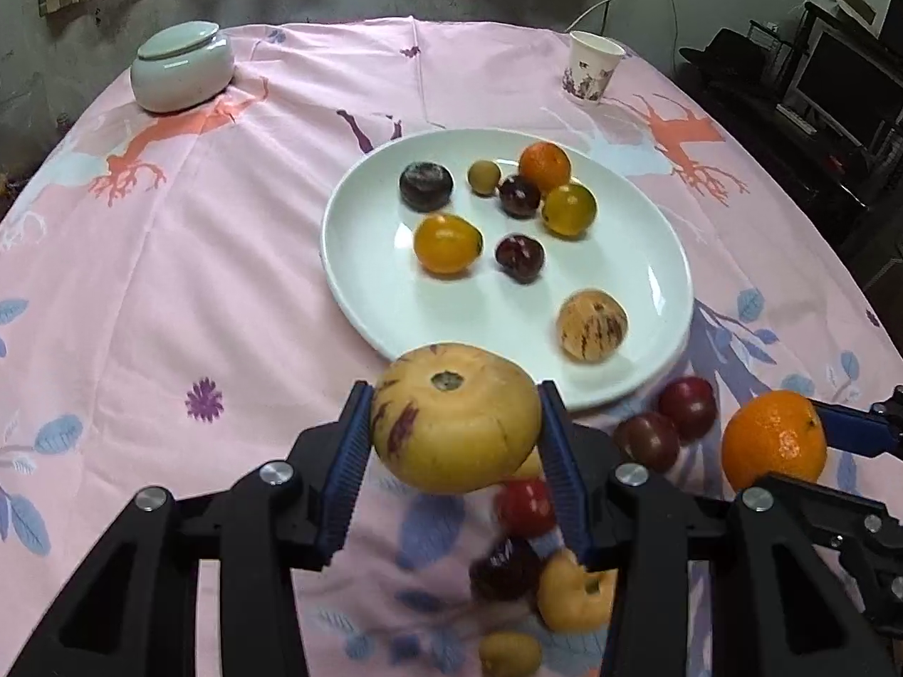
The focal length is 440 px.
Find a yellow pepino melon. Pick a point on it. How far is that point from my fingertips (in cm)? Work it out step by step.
Where the fingertips would meet: pixel (451, 392), depth ≈ 13.1 cm
Yellow pepino melon: pixel (456, 418), depth ≈ 9.7 cm
Ahead = object depth - fingertip depth = 9.7 - 13.1 = -3.4 cm
Right of the fingertips ≈ 0.1 cm
Down from the fingertips ≈ -0.3 cm
Straight-line distance = √(ahead² + right² + down²) = √((-3.4)² + 0.1² + (-0.3)²) = 3.4 cm
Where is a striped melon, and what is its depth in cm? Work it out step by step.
Pixel: (590, 323)
Edge pixels: (591, 288), (591, 364)
Span in pixels = 364 - 288 = 76 px
Real span ≈ 4.4 cm
Depth = focal length · real span / span in pixels = 440 · 4.4 / 76 = 25.5 cm
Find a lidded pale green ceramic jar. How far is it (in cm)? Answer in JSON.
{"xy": [181, 66], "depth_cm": 38.3}
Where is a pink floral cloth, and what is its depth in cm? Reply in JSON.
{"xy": [131, 290], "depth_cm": 25.0}
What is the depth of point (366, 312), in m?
0.24
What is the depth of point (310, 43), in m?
0.55
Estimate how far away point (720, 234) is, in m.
0.36
